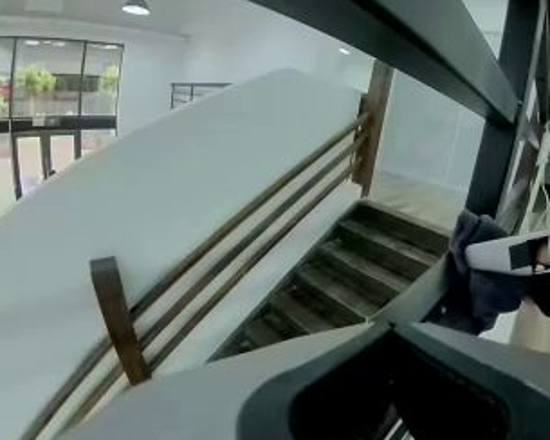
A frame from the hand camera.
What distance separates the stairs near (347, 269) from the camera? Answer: 1.90 m
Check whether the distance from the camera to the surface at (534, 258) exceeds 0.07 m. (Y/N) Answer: Y
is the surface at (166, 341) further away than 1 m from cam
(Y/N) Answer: Y
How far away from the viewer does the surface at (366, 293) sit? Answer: 1.78 m
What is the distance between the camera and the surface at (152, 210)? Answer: 1.48 m
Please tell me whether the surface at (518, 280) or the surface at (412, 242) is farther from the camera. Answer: the surface at (412, 242)
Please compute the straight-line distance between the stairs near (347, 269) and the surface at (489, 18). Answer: 3.34 m
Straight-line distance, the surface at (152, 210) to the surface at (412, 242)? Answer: 1.68 m
